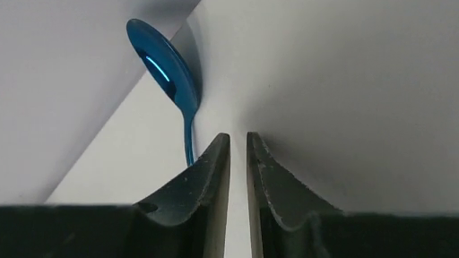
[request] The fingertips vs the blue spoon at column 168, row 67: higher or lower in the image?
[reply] The fingertips are lower in the image.
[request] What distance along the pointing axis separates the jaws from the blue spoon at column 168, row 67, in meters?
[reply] 0.03 m ahead.
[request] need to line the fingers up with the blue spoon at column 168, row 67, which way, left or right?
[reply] I'd say left.
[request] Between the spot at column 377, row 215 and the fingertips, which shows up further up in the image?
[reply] In the image, the fingertips appear further up.
